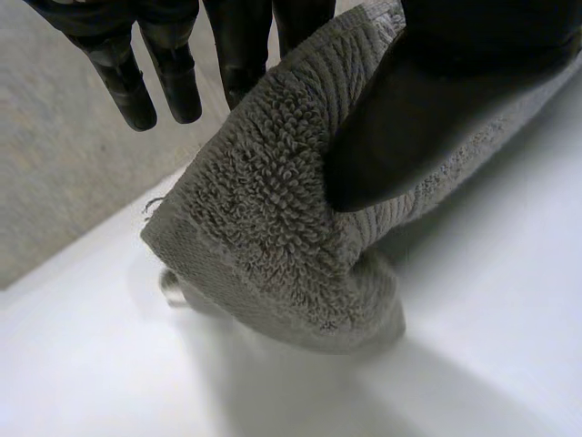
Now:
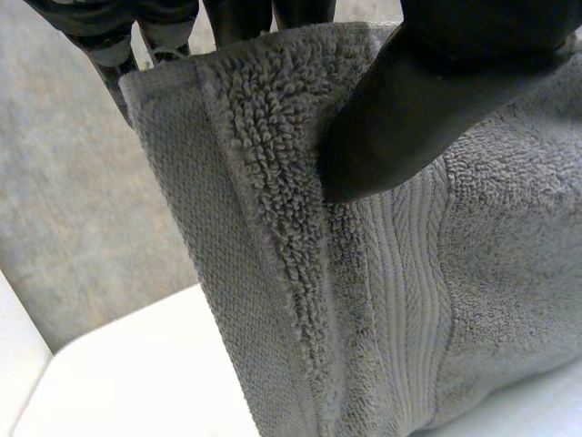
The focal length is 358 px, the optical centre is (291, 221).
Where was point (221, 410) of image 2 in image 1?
[109, 336]
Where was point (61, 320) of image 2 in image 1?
out of view
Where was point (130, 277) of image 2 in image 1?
[10, 234]
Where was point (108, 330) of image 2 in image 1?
[1, 298]
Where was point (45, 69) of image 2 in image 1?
out of view
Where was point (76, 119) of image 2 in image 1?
out of view
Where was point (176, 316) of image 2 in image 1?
[74, 262]
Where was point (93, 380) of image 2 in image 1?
out of view
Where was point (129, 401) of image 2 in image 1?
[12, 361]
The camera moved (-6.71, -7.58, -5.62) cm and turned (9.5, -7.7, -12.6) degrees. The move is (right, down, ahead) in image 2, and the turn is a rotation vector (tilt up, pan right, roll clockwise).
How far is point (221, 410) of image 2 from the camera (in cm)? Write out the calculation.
In image 1: (109, 336)
Lens distortion: small
With the camera's turn undone = (109, 336) rotated by (-9.5, 7.7, 12.6) degrees = (131, 357)
Disparity in x = 131 - 221 = -90 px
Pixels from centre = 131 - 291 = -160 px
Depth = (focal length * move right - pixels from centre * move ahead) / disparity = (358 * (-6.71) - (-160) * (-5.62)) / (-90) = (-2402.18 - 899.2) / (-90) = -3301.38 / (-90) = 36.7 cm
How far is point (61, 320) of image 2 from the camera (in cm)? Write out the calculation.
In image 1: out of view, so can't triangulate
Estimated depth: about 63.3 cm
